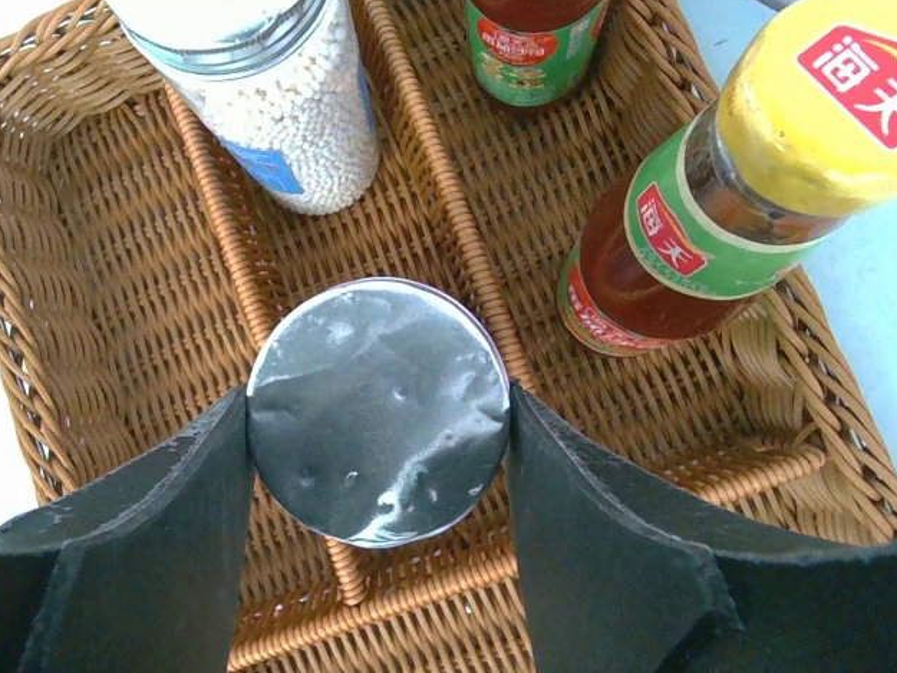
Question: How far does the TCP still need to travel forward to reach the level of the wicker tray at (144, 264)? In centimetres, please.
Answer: 13.1

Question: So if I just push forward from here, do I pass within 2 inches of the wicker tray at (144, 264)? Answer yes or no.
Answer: no

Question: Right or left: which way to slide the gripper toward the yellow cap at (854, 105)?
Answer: right

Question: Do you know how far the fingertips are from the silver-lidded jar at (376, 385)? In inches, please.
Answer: 0.9

